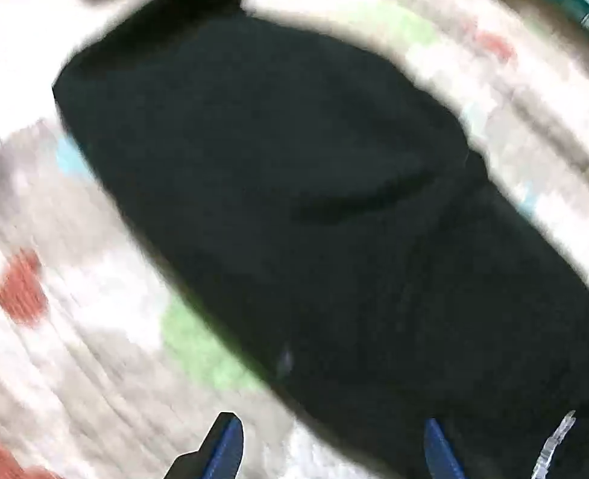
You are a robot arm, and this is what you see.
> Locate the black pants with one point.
x=314, y=221
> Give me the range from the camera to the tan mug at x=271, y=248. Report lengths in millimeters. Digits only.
No tan mug in this image
